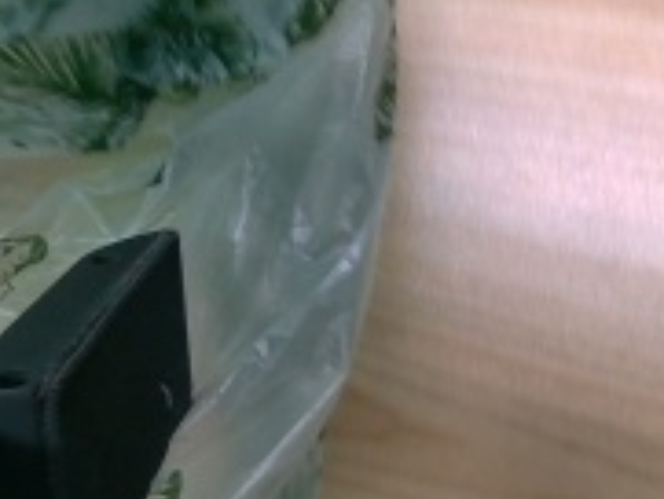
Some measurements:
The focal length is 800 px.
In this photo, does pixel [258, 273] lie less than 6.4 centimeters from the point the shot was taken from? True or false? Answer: False
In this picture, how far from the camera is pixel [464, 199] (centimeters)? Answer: It's about 15 centimeters away.
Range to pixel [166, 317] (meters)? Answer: About 0.09 meters.
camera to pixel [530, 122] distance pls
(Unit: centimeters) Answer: Roughly 15 centimeters from the viewpoint.
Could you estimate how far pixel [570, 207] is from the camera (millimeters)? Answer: About 145 millimeters.
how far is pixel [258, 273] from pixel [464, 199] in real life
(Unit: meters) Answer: Just about 0.04 meters.
